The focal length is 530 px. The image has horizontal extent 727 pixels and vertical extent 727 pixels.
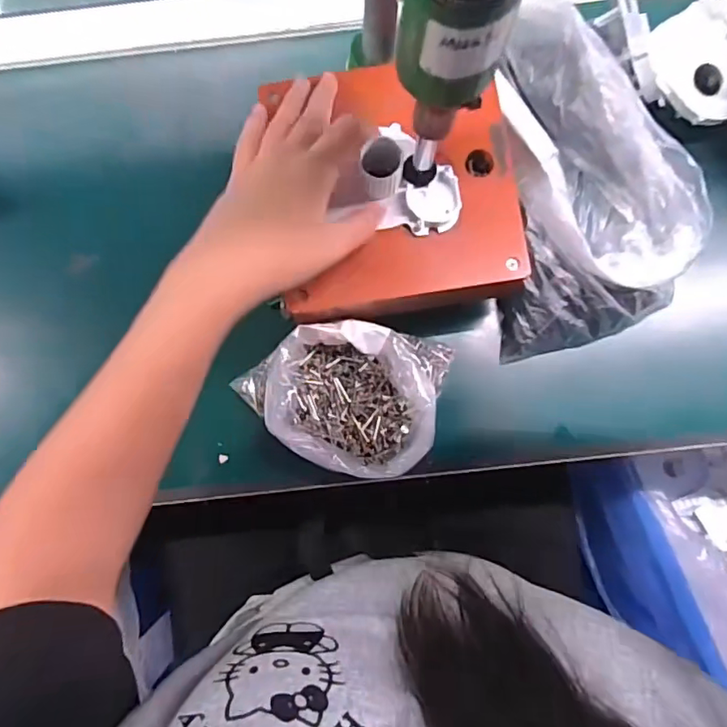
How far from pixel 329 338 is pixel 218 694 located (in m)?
0.208

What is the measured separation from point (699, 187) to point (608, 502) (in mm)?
344

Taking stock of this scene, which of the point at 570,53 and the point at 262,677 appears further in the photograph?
the point at 570,53

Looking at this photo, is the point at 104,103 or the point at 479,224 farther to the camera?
the point at 104,103

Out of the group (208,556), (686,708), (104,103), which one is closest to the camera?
(686,708)

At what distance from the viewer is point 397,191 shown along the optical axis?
33.3 centimetres

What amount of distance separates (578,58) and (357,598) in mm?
397

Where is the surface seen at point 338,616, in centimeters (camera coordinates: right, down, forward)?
(-1.5, 15.9, 32.3)

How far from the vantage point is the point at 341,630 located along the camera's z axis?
0.999ft

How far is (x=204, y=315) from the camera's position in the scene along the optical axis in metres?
0.278

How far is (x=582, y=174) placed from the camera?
41.2 centimetres

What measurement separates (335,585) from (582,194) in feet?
1.120

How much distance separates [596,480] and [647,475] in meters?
0.075

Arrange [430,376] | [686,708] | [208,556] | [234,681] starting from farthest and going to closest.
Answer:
[208,556] > [430,376] > [234,681] > [686,708]

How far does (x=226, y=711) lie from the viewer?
0.785 feet

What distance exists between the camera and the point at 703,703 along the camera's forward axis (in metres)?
0.230

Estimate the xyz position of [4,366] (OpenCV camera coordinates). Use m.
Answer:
(-0.279, 0.003, 0.407)

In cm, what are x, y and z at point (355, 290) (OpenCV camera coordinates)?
(-0.5, -4.6, 34.2)

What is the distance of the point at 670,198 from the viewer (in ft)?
1.266

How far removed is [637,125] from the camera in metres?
0.378

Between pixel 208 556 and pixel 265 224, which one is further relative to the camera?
pixel 208 556

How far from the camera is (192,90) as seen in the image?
0.420m

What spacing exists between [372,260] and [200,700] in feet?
0.850
